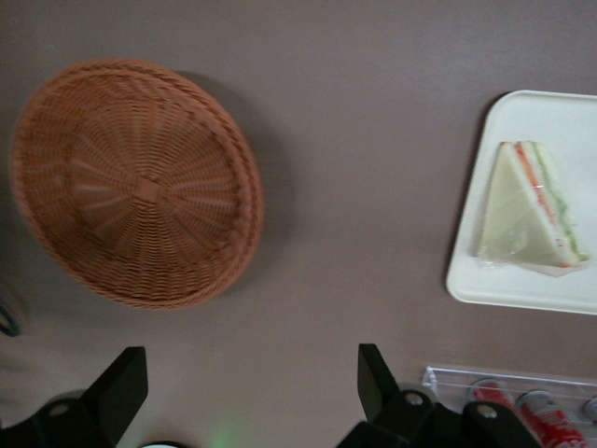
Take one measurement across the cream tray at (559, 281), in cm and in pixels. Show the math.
Physical size ≈ 27.5 cm
Edges: (520, 307), (538, 92)
Size in the image = √((538 − 520)² + (307 − 92)²) = 216 px
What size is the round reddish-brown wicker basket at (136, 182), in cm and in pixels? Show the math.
Physical size ≈ 28.9 cm
Edges: (52, 79), (226, 288)
Size in the image = √((226 − 52)² + (288 − 79)²) = 272 px
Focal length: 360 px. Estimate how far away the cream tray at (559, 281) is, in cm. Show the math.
Distance = focal length × physical size ÷ size in the image = 360 × 27.5 ÷ 216 = 45.8 cm
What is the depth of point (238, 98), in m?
0.416
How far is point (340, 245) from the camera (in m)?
0.475
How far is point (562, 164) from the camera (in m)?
0.419
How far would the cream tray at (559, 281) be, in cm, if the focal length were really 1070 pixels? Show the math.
Distance = focal length × physical size ÷ size in the image = 1070 × 27.5 ÷ 216 = 136.2 cm
